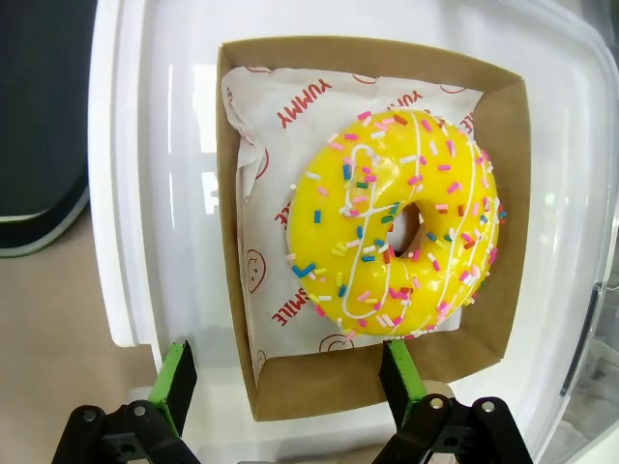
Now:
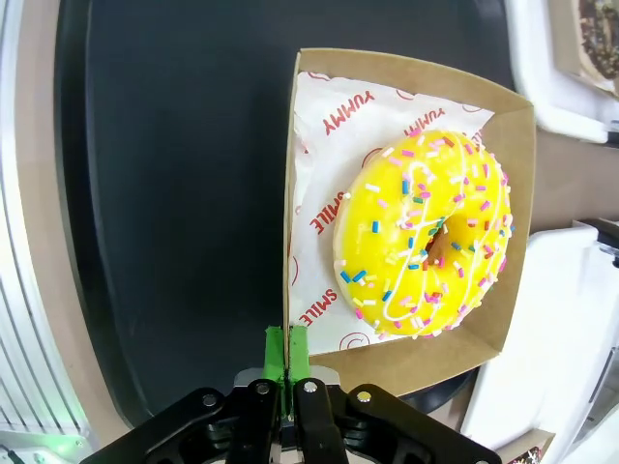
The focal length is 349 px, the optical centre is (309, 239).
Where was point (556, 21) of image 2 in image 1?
out of view
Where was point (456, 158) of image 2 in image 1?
moved
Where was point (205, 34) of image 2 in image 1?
out of view
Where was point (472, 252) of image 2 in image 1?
moved
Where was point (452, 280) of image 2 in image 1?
moved
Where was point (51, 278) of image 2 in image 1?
out of view
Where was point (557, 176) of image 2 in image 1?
out of view
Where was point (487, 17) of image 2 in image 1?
out of view
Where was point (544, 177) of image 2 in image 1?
out of view
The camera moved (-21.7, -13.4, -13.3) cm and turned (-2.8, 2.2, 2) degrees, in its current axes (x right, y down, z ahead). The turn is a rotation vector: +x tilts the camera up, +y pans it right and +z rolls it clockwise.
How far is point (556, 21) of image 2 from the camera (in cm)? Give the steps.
Match in image 1: out of view, so can't triangulate
Depth by eye: about 18.9 cm
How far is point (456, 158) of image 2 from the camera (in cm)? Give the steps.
Match in image 1: it moved, so can't triangulate
Depth by eye: about 11.9 cm
